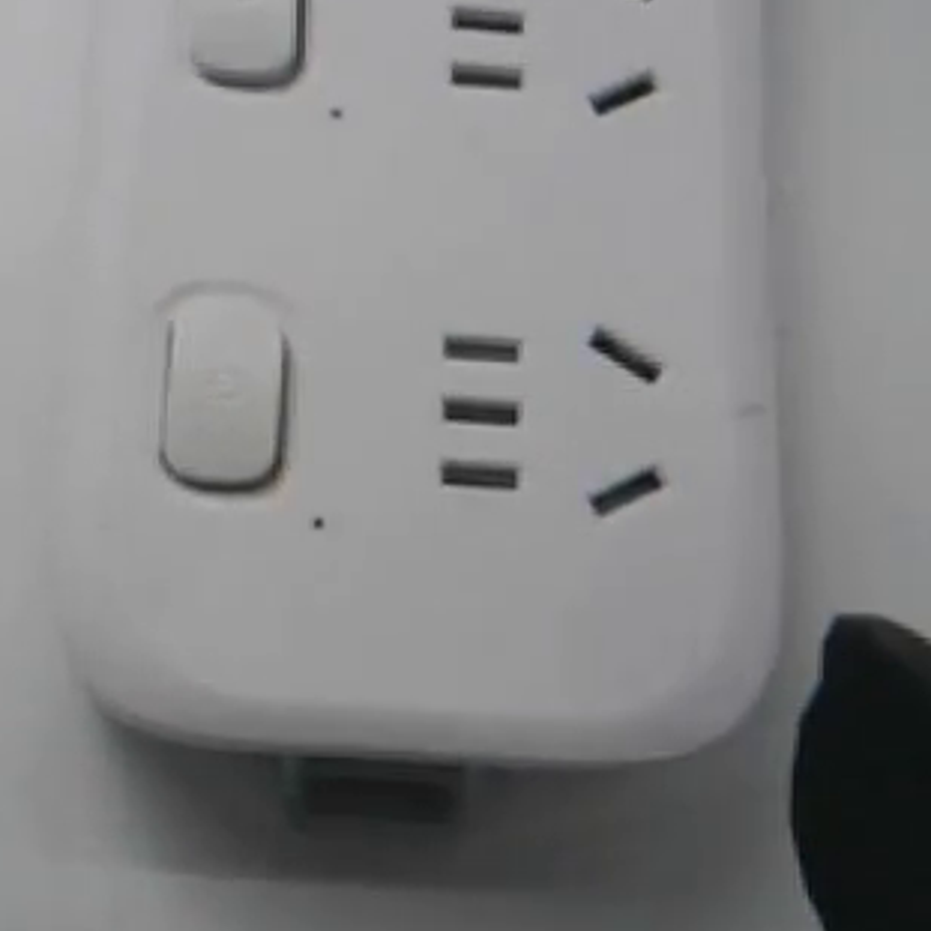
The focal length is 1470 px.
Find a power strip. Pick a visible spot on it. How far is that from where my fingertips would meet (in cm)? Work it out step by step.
Where the fingertips would meet: at (329, 789), depth ≈ 12.0 cm
Power strip: at (423, 477), depth ≈ 14.0 cm
Ahead = object depth − fingertip depth = 14.0 − 12.0 = 2.0 cm
Right of the fingertips ≈ 0.9 cm
Down from the fingertips ≈ -2.4 cm
Distance = √(ahead² + right² + down²) = √(2.0² + 0.9² + (-2.4)²) = 3.3 cm
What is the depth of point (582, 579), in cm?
13.9
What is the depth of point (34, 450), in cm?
16.7
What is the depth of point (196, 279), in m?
0.14
